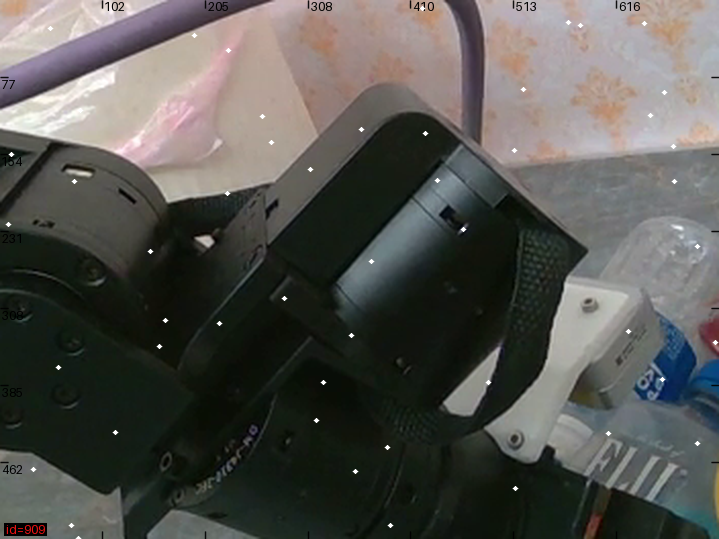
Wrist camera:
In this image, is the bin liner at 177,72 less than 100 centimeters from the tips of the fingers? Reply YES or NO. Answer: YES
